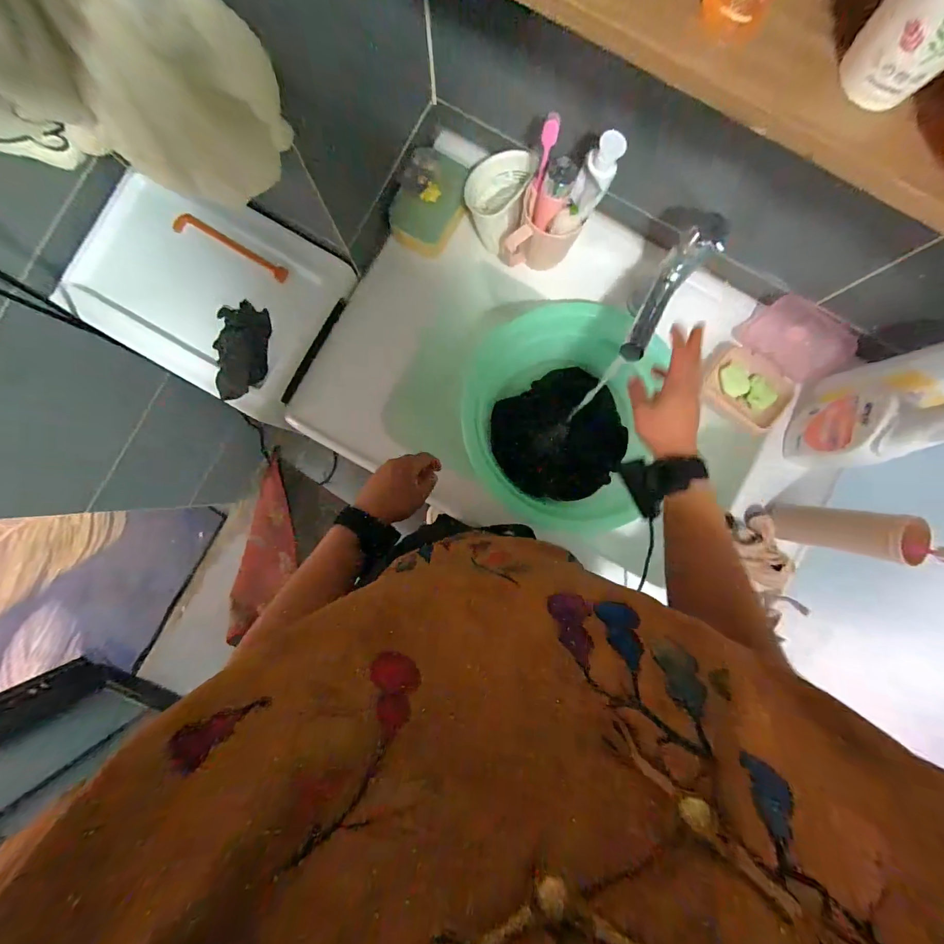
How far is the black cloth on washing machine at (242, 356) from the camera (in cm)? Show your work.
Edge pixels: (245, 299), (235, 400)
Actual span ≈ 14.4 cm
Span in pixels = √((245 - 235)² + (400 - 299)²) = 101 px
Focal length ≈ 400 px
Distance = focal length × actual span / span in pixels = 400 × 14.4 / 101 = 57.0 cm
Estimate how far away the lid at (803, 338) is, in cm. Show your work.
Edge pixels: (756, 308), (842, 369)
Actual span ≈ 15.2 cm
Span in pixels = √((842 - 756)² + (369 - 308)²) = 105 px
Distance = focal length × actual span / span in pixels = 400 × 15.2 / 105 = 57.9 cm
